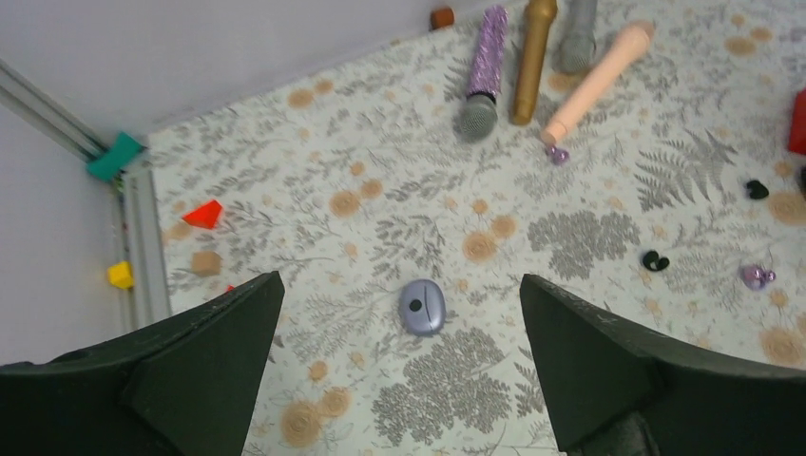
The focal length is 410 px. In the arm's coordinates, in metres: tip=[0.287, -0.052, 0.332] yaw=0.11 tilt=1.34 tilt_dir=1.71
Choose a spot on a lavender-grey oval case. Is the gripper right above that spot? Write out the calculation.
Lavender-grey oval case: pixel (421, 306)
Going straight down, the gripper lands at: (431, 384)
Gap right in the picture ≈ -0.009 m
Gap up in the picture ≈ 0.077 m
Picture right, in the arm's axes = (cos(yaw), sin(yaw)) = (cos(0.11), sin(0.11)) = (0.994, 0.110)
Picture up, in the arm's axes = (-sin(yaw), cos(yaw)) = (-0.110, 0.994)
Move = gap right · picture right + gap up · picture up = -0.009 · (0.994, 0.110) + 0.077 · (-0.110, 0.994) = (-0.017, 0.076) m
Goal = tip + move = (0.287, -0.052) + (-0.017, 0.076) = (0.270, 0.024) m
Distance to move = √((-0.017)² + 0.076²) = 0.078 m
Lined up (within 0.02 m)? 0.078 ≥ 0.02, so no
